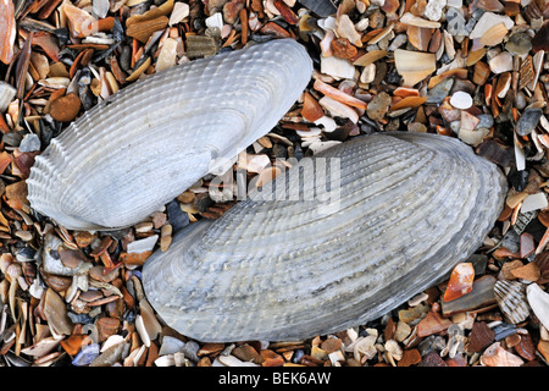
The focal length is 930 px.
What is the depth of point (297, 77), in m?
0.16
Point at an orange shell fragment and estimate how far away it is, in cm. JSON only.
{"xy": [460, 281], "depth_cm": 16.0}
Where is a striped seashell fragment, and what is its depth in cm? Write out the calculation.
Location: (328, 242)
Endpoints: (155, 308), (502, 176)
Apparent size = sqrt((502 - 155)^2 + (308 - 176)^2) = 371 px
Physical size: about 6.3 cm
Distance = focal length * physical size / apparent size = 930 * 6.3 / 371 = 15.8 cm
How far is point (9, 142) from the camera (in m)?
0.16
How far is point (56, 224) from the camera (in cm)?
16.1
